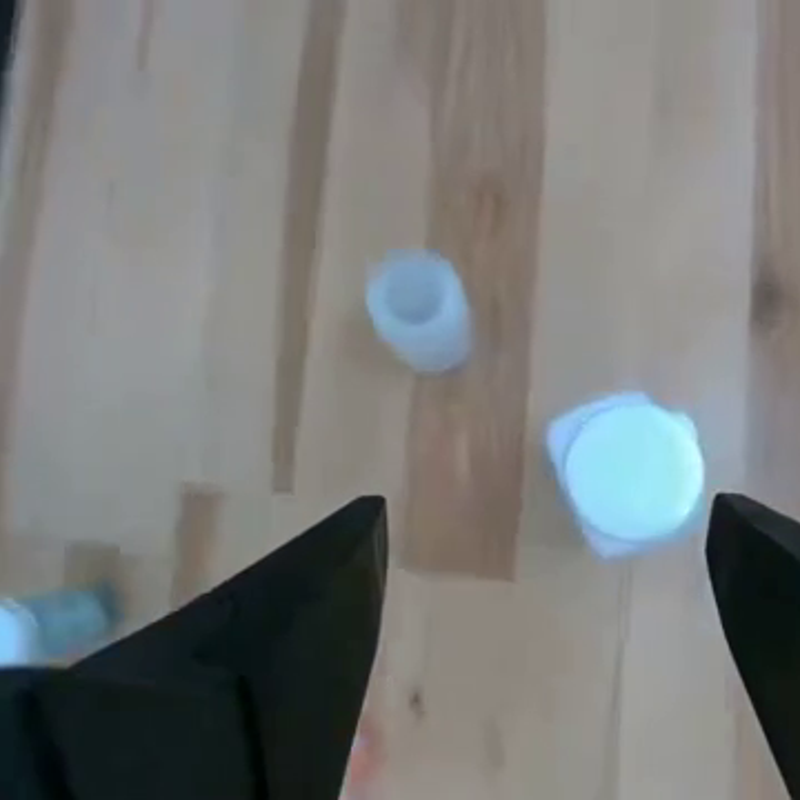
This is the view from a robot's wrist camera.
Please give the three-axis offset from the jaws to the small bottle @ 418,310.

3 centimeters left, then 0 centimeters up, then 13 centimeters forward.

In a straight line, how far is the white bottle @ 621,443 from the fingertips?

About 10 centimeters.

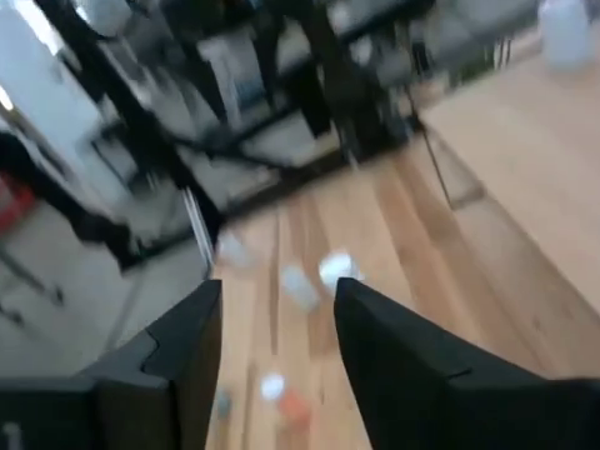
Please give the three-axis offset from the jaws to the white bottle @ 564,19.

29 centimeters right, then 11 centimeters up, then 32 centimeters forward.

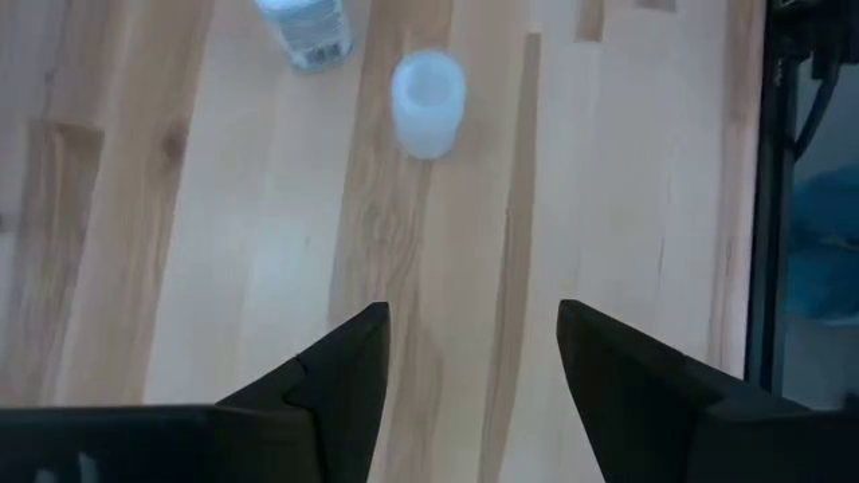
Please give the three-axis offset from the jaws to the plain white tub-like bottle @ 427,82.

1 centimeter left, then 6 centimeters up, then 10 centimeters forward.

